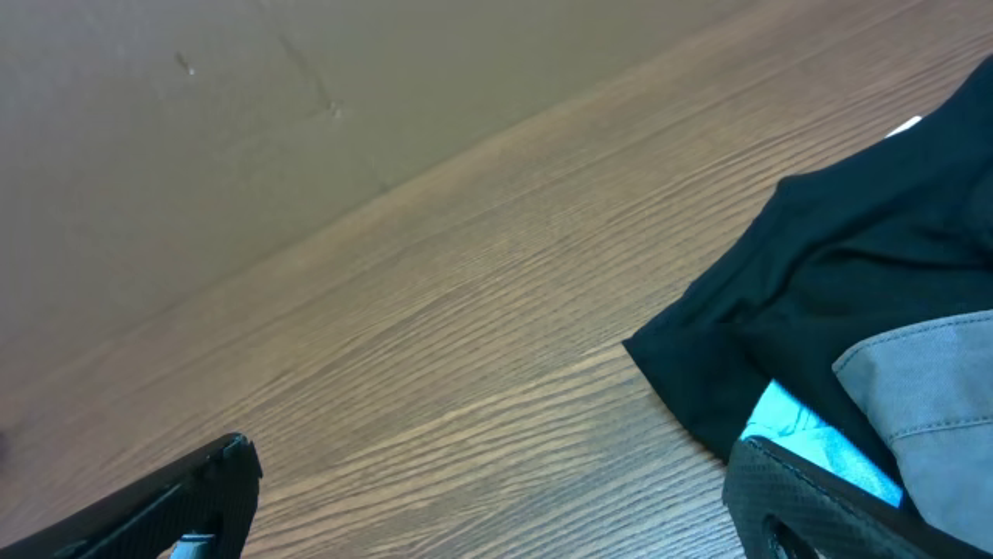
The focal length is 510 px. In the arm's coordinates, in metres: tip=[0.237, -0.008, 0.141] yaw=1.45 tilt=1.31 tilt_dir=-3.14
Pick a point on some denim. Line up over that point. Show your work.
Denim: pixel (916, 373)
Where the gripper would land: below the picture
Error right in the picture ≈ 0.115 m
Error up in the picture ≈ 0.065 m
Picture right, in the arm's axes = (cos(yaw), sin(yaw)) = (cos(1.45), sin(1.45)) = (0.121, 0.993)
Picture up, in the arm's axes = (-sin(yaw), cos(yaw)) = (-0.993, 0.121)
Move = error right · picture right + error up · picture up = 0.115 · (0.121, 0.993) + 0.065 · (-0.993, 0.121) = (-0.051, 0.122) m
Goal = tip + move = (0.237, -0.008) + (-0.051, 0.122) = (0.186, 0.114) m
Distance to move = √((-0.051)² + 0.122²) = 0.132 m
Already lined up (within 0.02 m)? 0.132 ≥ 0.02, so no
